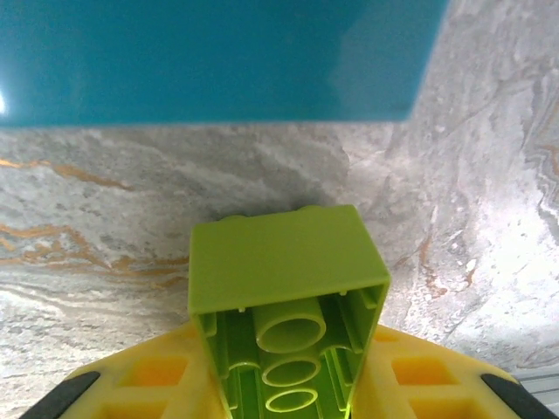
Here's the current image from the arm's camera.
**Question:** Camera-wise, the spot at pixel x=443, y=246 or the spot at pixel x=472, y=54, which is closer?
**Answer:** The spot at pixel x=472, y=54.

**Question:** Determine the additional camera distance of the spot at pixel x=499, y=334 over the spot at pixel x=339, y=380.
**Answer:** 7.5cm.

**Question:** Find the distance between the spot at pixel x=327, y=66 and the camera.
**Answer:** 5.5cm.

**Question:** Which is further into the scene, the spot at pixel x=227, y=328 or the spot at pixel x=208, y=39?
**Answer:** The spot at pixel x=227, y=328.

